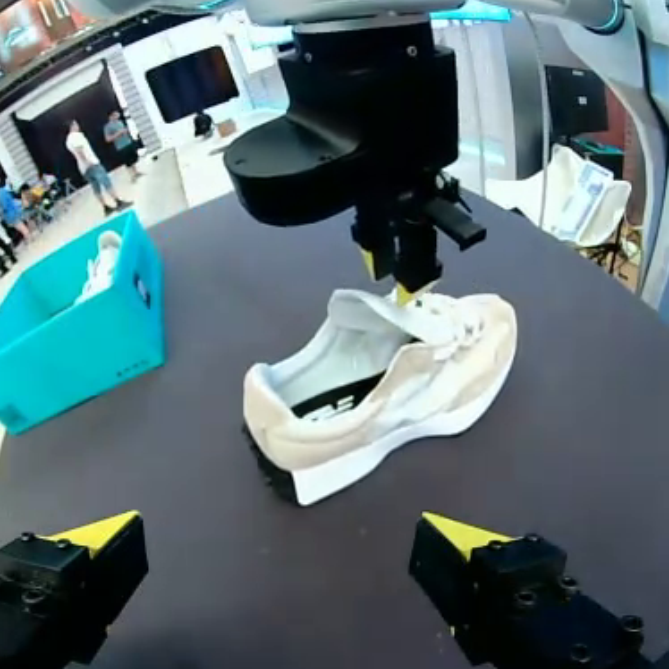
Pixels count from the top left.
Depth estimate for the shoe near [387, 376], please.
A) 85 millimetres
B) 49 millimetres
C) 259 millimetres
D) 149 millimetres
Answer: C
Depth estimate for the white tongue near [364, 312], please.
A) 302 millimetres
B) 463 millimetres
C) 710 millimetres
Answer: A
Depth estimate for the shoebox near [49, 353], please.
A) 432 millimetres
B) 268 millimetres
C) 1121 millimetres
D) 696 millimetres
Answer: A
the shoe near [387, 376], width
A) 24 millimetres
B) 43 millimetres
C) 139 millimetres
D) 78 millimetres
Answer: C
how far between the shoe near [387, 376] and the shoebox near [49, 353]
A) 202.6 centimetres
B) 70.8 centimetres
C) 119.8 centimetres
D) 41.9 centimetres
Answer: D
